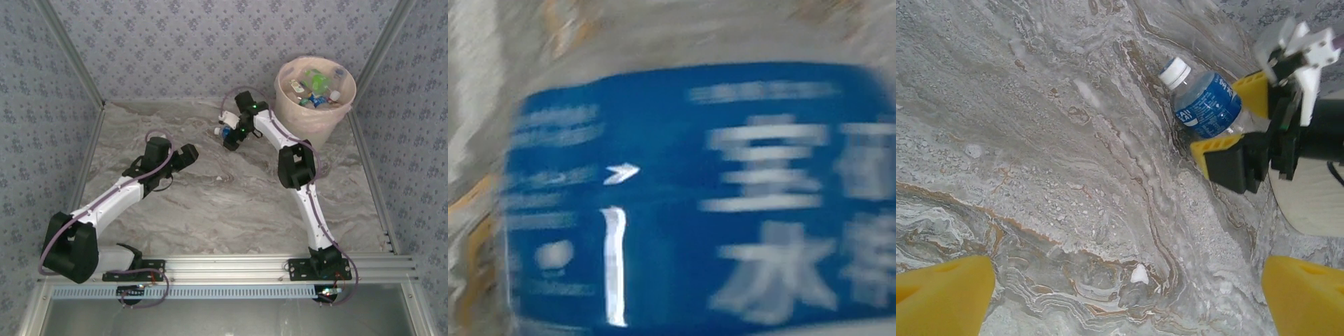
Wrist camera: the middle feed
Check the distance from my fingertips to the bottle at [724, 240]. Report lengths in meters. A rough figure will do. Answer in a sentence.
The fingertips are 0.04m from the bottle at [724, 240].
